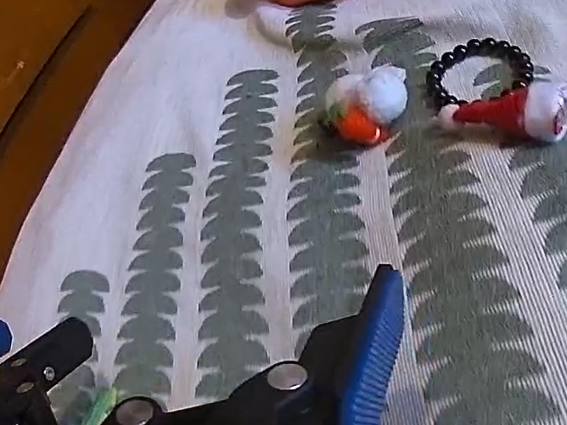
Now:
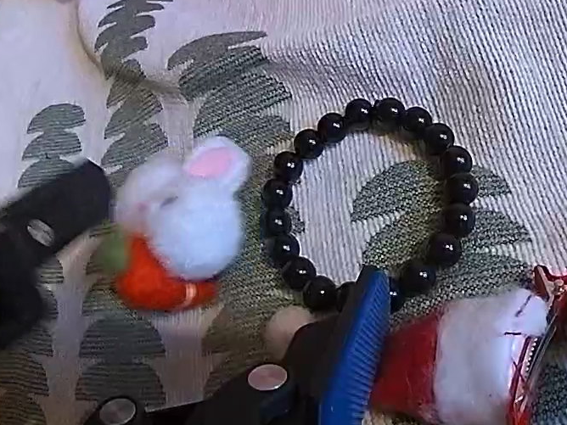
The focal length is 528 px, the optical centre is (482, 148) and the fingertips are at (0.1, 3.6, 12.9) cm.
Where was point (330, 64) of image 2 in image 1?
[458, 23]
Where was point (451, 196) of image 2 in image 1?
[522, 70]
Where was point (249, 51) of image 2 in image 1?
[412, 21]
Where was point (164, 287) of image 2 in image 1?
[366, 126]
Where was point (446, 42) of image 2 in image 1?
[516, 12]
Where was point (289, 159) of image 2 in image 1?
[440, 64]
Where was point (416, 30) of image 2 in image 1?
[500, 7]
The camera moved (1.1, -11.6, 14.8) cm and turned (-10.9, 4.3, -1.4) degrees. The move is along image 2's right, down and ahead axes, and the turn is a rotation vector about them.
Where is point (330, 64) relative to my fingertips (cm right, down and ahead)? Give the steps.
Same point in image 1: (458, 23)
Lens distortion: small
Without the rotation = (458, 23) rotated by (10.9, -4.3, 1.4) degrees = (420, -92)
Disparity in y = -92 - 64 = -156 px
Pixels from centre = -92 - 148 = -240 px
Depth = (focal length * move down - pixels from centre * move ahead) / disparity = (528 * (-11.6) - (-240) * 14.8) / (-156) = (-6124.8 - (-3552)) / (-156) = -2572.8 / (-156) = 16.5 cm
Right of the camera ≈ -4.9 cm
Down from the camera ≈ -2.8 cm
Offset = (right, down, depth) - fingertips = (-4.9, -2.8, 16.5) - (0.1, 3.6, 12.9) = (-5.0, -6.4, 3.6) cm
Between the fingers? no
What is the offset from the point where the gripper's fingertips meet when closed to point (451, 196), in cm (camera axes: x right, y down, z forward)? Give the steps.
Same point in image 1: (522, 70)
Lens distortion: small
Without the rotation = (522, 70) rotated by (10.9, -4.3, 1.4) degrees = (486, -36)
Disparity in y = -36 - 196 = -232 px
Pixels from centre = -36 - 148 = -184 px
Depth = (focal length * move down - pixels from centre * move ahead) / disparity = (528 * (-11.6) - (-184) * 14.8) / (-232) = (-6124.8 - (-2723.2)) / (-232) = -3401.6 / (-232) = 14.7 cm
Right of the camera = (x - centre x) * depth / focal length = (451 - 482) * 14.7 / 528 = -0.9 cm
Down from the camera = (y - centre y) * depth / focal length = (196 - 148) * 14.7 / 528 = 1.3 cm
Offset = (right, down, depth) - fingertips = (-0.9, 1.3, 14.7) - (0.1, 3.6, 12.9) = (-1.0, -2.3, 1.8) cm
Between the fingers? no
